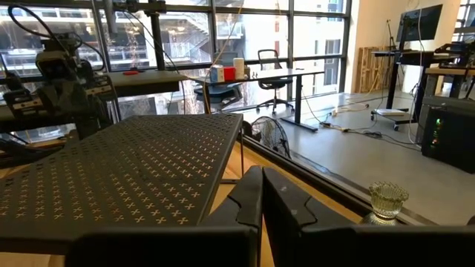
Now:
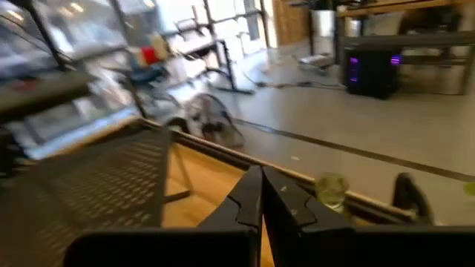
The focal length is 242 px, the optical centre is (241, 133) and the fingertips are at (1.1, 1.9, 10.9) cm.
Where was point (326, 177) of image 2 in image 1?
[379, 186]
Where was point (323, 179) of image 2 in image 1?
[375, 188]
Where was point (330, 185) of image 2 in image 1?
[383, 192]
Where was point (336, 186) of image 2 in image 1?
[390, 194]
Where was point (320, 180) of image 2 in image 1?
[372, 189]
